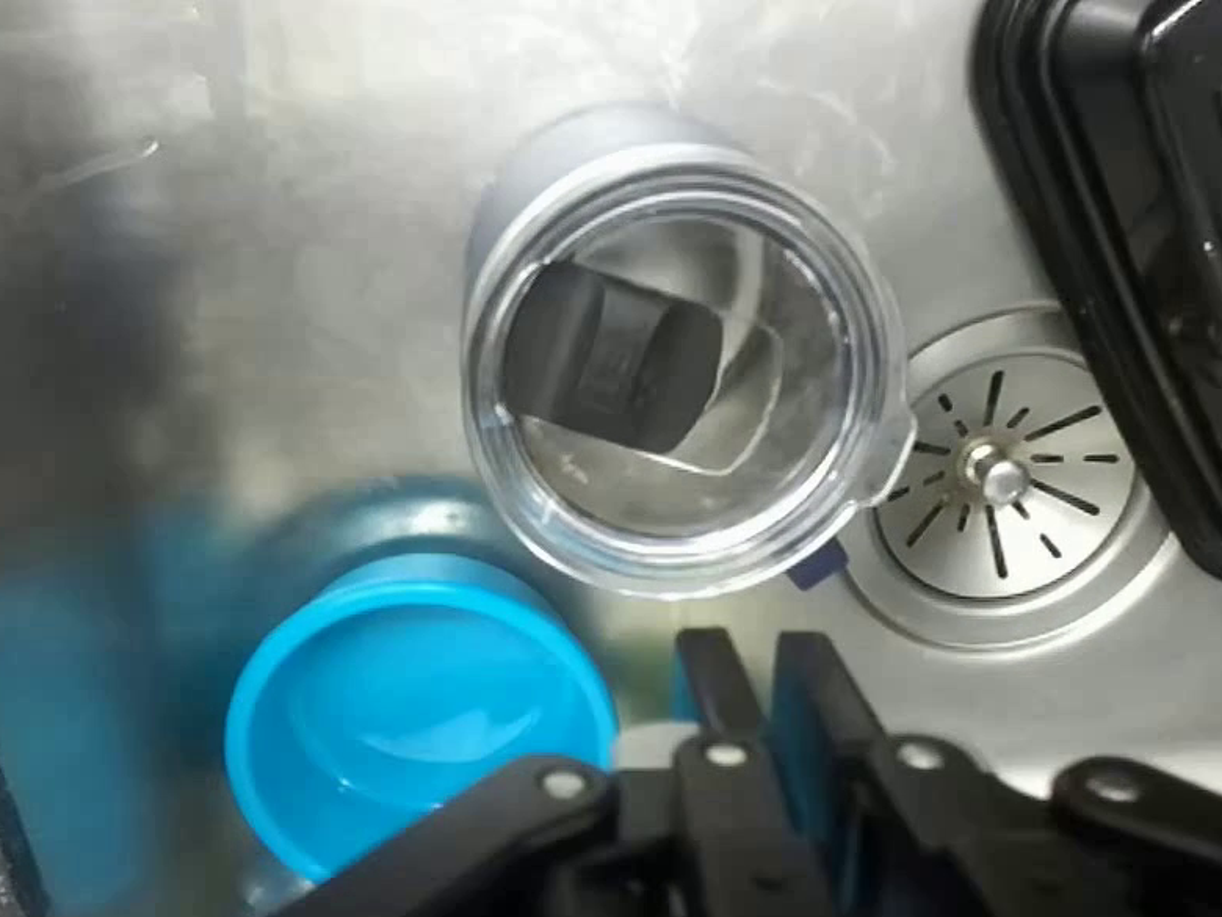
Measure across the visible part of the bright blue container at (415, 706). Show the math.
Actual size ≈ 11.5 cm
Edge pixels: (225, 769), (567, 633)
Size in the image = √((567 - 225)² + (769 - 633)²) = 368 px
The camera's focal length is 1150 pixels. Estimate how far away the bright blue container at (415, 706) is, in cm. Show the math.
Distance = focal length · actual size / size in the image = 1150 · 11.5 / 368 = 35.9 cm
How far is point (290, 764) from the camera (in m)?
0.383
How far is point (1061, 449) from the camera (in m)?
0.366
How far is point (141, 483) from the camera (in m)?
0.349
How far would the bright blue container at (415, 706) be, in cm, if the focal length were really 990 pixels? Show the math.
Distance = focal length · actual size / size in the image = 990 · 11.5 / 368 = 30.9 cm
